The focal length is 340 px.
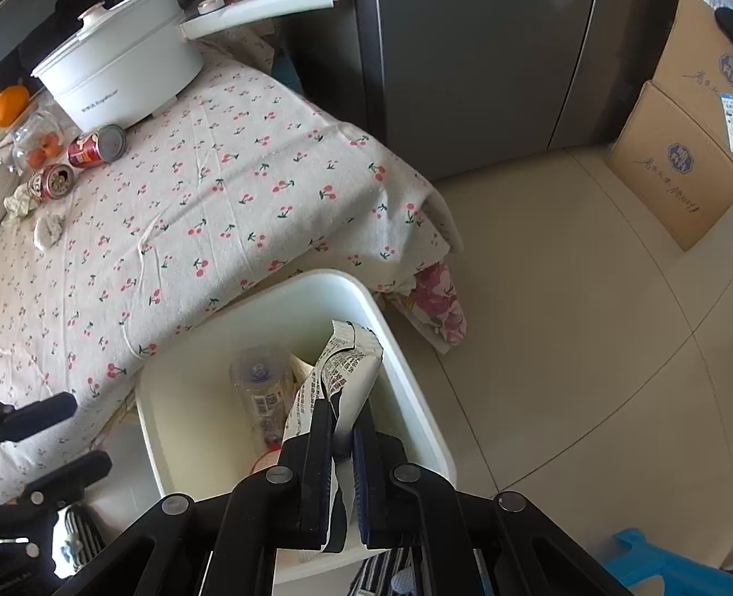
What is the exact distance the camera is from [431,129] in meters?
0.481

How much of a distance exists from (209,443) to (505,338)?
45.2 centimetres

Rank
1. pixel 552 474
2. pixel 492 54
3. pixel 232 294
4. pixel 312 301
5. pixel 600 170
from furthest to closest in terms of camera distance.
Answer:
pixel 600 170
pixel 552 474
pixel 492 54
pixel 312 301
pixel 232 294

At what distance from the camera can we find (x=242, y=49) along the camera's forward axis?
48.5cm

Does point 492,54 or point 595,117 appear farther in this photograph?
point 595,117

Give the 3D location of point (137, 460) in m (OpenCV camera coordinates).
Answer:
(-0.408, 0.286, 0.451)

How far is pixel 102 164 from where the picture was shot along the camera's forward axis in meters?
0.321

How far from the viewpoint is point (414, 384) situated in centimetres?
23.6

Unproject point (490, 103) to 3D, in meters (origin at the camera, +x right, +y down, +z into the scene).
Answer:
(0.210, -0.325, 0.469)

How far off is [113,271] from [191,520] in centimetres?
26.9

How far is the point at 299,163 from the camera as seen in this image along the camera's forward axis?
0.867 ft

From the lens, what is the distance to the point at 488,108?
480mm

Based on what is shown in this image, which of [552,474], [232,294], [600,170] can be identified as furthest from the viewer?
[600,170]

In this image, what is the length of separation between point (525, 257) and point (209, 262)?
53.8 centimetres

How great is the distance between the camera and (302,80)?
0.715m

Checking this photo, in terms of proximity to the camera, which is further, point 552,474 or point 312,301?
point 552,474

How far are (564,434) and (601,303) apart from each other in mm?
259

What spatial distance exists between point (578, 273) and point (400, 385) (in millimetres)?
510

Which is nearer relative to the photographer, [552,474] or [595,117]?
[552,474]

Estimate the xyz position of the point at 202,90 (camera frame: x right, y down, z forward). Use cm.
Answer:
(-21.6, -29.0, 35.9)

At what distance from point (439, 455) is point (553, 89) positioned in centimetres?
64.8

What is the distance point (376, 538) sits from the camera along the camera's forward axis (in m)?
0.061

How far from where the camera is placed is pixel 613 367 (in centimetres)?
48.1
